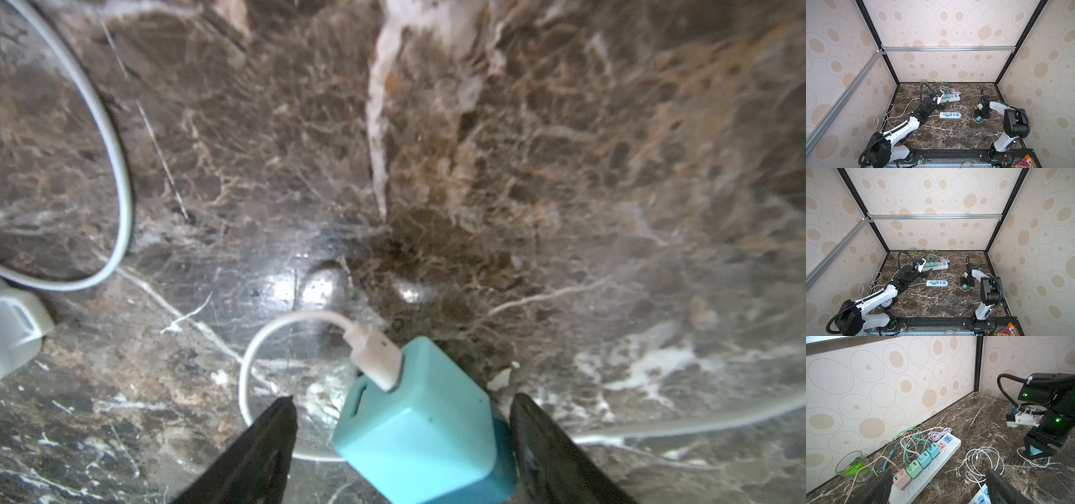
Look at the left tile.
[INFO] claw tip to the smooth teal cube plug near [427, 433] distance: 2.0 cm.
